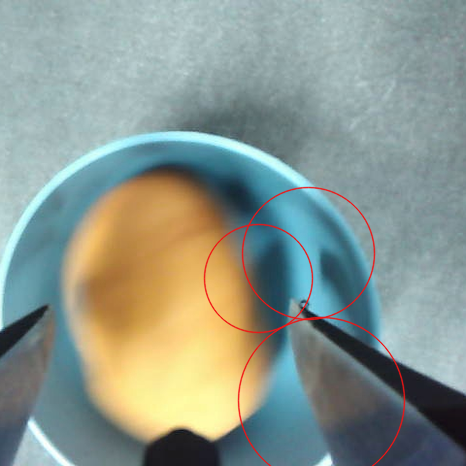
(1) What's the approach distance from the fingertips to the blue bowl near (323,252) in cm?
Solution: 1.6
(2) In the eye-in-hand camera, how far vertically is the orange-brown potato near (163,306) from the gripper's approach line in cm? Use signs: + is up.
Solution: 0.3
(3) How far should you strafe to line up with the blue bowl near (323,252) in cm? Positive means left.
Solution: -4.9
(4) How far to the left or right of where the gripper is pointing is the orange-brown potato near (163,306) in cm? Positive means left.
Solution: 0.4
